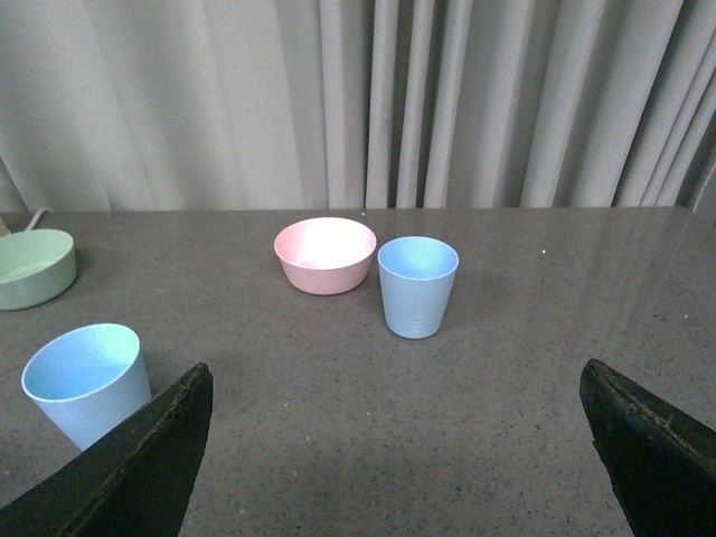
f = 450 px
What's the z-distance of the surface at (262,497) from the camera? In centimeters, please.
About 31.3 cm from the camera.
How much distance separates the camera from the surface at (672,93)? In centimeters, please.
Estimated at 59.0 cm.
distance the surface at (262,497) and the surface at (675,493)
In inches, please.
approx 11.6 in
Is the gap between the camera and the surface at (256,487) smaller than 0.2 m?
No
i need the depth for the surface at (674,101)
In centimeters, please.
Looks like 59.5 cm.
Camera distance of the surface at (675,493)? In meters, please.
About 0.074 m from the camera.
